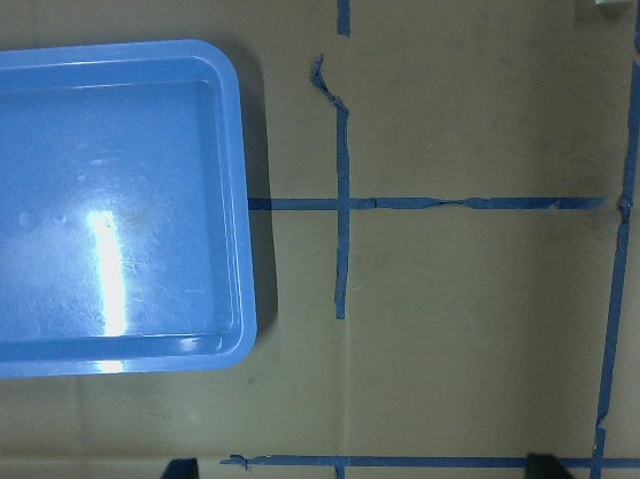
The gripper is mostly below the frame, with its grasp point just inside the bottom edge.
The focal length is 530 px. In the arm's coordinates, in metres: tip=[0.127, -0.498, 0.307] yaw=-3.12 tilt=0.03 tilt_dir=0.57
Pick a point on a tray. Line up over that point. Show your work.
Tray: at (101, 246)
Going straight down, the gripper lands at: (342, 296)
Offset right in the picture ≈ -0.209 m
Offset up in the picture ≈ 0.050 m
Picture right, in the arm's axes = (cos(yaw), sin(yaw)) = (cos(-3.12), sin(-3.12)) = (-1.000, -0.022)
Picture up, in the arm's axes = (-sin(yaw), cos(yaw)) = (0.022, -1.000)
Move = offset right × picture right + offset up × picture up = -0.209 × (-1.000, -0.022) + 0.050 × (0.022, -1.000) = (0.210, -0.045) m
Target = tip + move = (0.127, -0.498) + (0.210, -0.045) = (0.337, -0.543) m
Length of the move = √(0.210² + (-0.045)²) = 0.215 m
Lined up before moving (within 0.02 m)? 0.215 ≥ 0.02, so no
